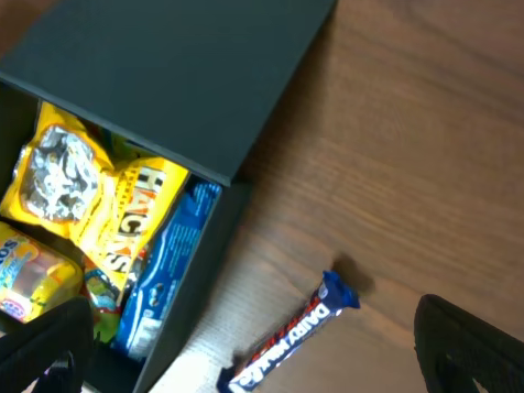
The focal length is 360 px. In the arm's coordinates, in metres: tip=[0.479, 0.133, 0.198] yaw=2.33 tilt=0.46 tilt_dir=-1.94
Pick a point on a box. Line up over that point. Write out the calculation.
Box: pixel (170, 67)
Going straight down, the gripper lands at: (301, 231)
Offset right in the image ≈ -0.090 m
Offset up in the image ≈ 0.121 m
Image right, in the arm's axes = (cos(yaw), sin(yaw)) = (cos(2.33), sin(2.33)) = (-0.688, 0.725)
Image up, in the arm's axes = (-sin(yaw), cos(yaw)) = (-0.725, -0.688)
Move = offset right × image right + offset up × image up = -0.090 × (-0.688, 0.725) + 0.121 × (-0.725, -0.688) = (-0.026, -0.148) m
Goal = tip + move = (0.479, 0.133) + (-0.026, -0.148) = (0.453, -0.015) m
Distance to move = √((-0.026)² + (-0.148)²) = 0.150 m
Lined up before the move (within 0.02 m)? 0.150 ≥ 0.02, so no
